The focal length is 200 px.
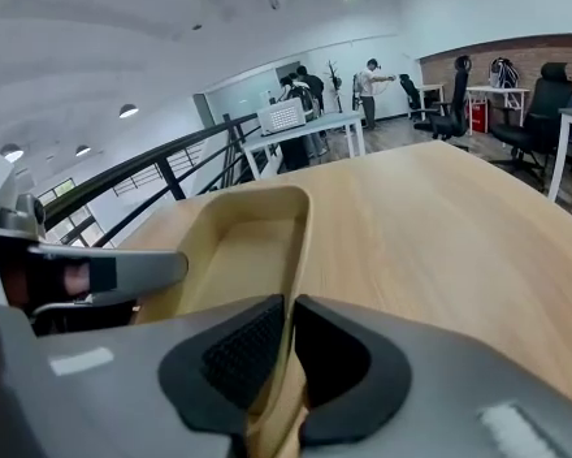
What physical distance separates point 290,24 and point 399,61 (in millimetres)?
2729

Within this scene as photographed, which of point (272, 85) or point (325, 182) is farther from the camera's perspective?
point (272, 85)

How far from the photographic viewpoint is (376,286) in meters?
0.233

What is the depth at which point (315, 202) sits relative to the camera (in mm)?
447

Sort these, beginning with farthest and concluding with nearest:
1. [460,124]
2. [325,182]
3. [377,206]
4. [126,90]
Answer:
[126,90] → [460,124] → [325,182] → [377,206]

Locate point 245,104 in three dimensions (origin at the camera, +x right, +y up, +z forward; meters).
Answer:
(-1.313, 3.856, 5.275)

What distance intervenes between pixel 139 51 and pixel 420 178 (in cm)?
589.6

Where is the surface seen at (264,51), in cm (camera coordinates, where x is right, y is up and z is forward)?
(-53.0, 413.9, 345.3)

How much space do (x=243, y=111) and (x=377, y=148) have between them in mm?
4604

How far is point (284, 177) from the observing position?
25.33 inches

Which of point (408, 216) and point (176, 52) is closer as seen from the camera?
point (408, 216)

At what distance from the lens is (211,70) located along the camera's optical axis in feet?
12.442

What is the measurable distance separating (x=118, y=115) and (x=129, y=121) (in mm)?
477

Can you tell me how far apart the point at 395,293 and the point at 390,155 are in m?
0.484

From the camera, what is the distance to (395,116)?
13.003 ft

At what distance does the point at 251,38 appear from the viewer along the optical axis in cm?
325.2

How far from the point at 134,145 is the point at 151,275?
7.533 metres

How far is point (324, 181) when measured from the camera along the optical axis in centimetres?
52.2

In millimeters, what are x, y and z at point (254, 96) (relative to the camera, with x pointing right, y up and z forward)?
(-1004, 4017, 5102)

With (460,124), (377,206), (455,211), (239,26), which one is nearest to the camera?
(455,211)

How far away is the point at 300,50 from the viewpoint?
3.361 meters

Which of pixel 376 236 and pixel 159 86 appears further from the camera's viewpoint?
pixel 159 86

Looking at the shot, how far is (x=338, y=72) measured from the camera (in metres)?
3.578
